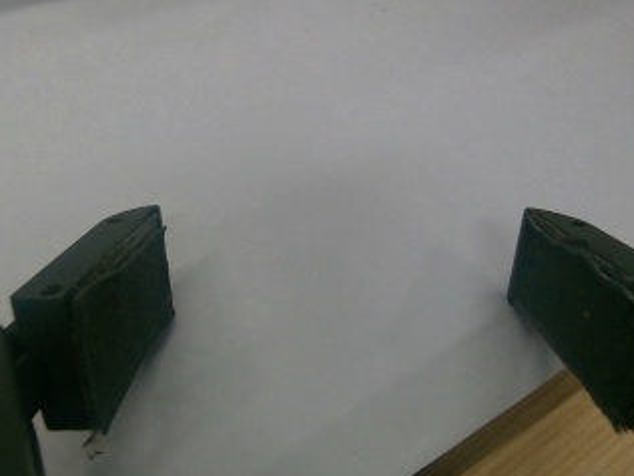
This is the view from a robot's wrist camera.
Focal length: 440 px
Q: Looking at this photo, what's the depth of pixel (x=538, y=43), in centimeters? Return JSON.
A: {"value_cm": 16.8}
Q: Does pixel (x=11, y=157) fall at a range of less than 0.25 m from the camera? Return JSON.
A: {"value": true}
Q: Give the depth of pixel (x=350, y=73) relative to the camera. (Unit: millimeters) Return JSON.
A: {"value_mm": 153}
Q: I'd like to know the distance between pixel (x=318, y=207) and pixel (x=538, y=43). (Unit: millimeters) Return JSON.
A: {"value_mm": 119}
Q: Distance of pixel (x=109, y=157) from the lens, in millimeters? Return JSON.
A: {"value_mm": 127}
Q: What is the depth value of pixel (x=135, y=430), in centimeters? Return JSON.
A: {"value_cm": 8.6}
